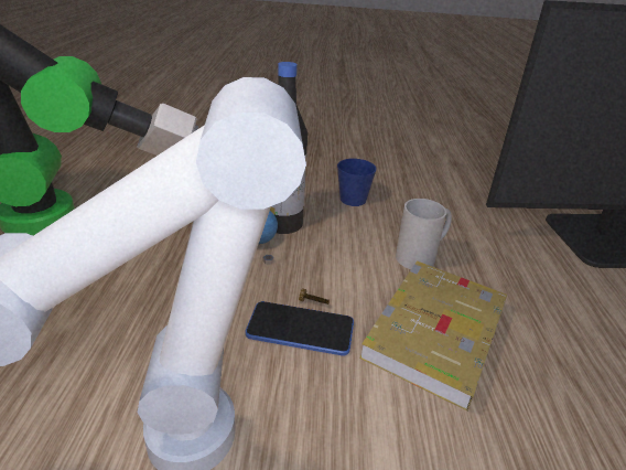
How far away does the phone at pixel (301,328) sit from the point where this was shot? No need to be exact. Somewhere near 65 cm.
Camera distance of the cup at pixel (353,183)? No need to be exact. That's 91 cm.
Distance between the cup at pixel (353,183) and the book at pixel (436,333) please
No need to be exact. roughly 37 cm
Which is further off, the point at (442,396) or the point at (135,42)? The point at (135,42) is the more distant one.
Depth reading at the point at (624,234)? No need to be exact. The depth is 90 cm.
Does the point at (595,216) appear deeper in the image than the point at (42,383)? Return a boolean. True
